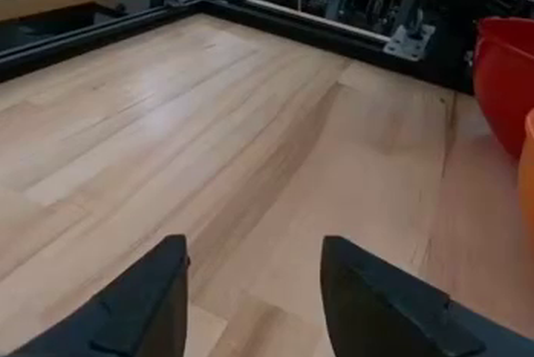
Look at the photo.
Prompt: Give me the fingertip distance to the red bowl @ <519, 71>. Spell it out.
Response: Eighteen inches.

